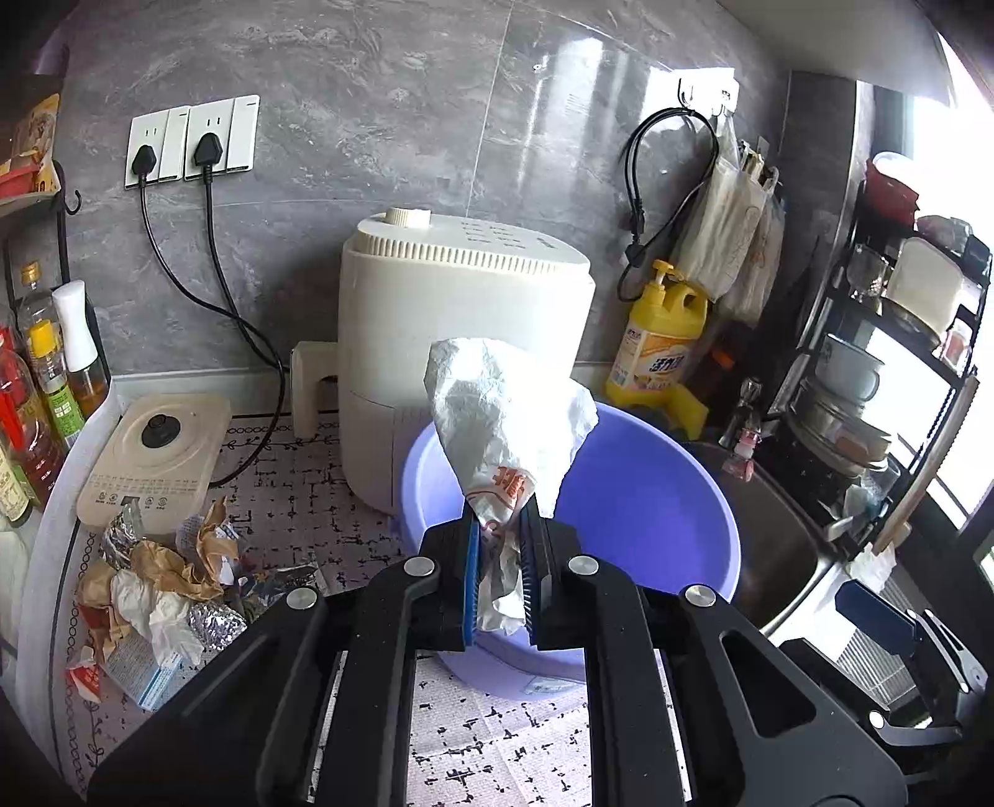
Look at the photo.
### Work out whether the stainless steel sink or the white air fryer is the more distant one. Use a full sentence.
From the camera's viewpoint, the farther of the stainless steel sink and the white air fryer is the stainless steel sink.

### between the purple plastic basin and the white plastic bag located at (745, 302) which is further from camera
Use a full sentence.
Checking the purple plastic basin against the white plastic bag located at (745, 302), the farther from the camera turns out to be the white plastic bag.

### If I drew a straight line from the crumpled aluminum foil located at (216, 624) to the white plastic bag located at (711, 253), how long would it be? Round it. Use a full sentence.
As the crow flies, the crumpled aluminum foil located at (216, 624) to the white plastic bag located at (711, 253) is 0.71m.

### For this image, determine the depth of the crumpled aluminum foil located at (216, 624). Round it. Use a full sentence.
The distance from the camera to the crumpled aluminum foil located at (216, 624) is 0.18m.

